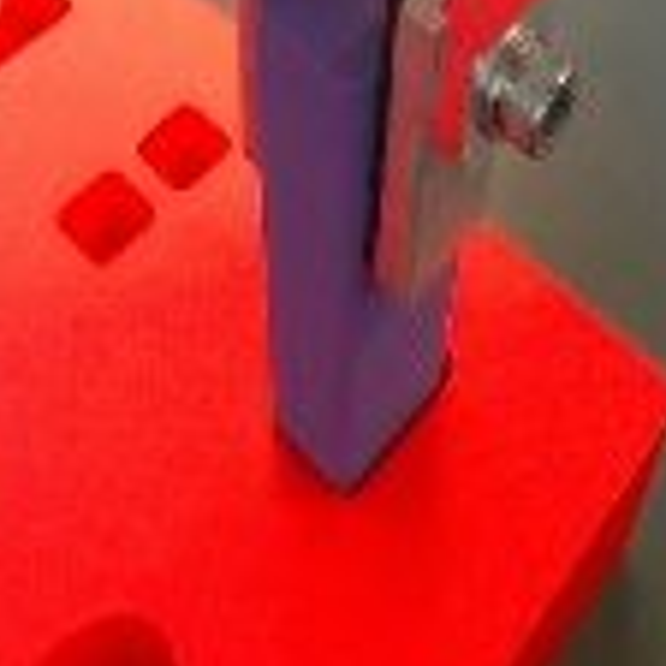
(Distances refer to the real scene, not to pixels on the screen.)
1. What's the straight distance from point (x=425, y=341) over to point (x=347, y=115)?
2.2 inches
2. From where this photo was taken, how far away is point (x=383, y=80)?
4.9 inches
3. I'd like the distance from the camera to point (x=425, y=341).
6.9 inches
